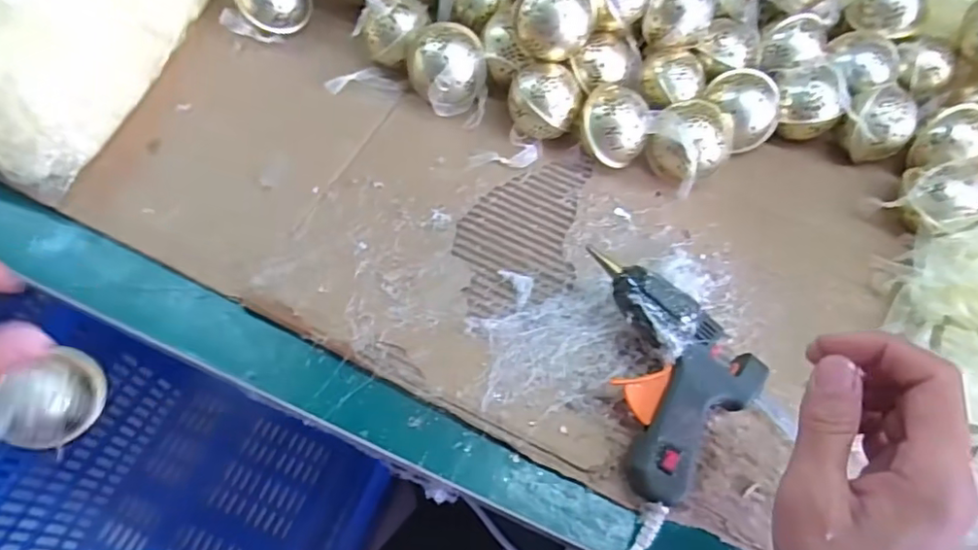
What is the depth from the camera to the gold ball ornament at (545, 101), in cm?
45.0
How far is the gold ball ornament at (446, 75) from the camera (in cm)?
46.0
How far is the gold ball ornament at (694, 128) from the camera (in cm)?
43.6
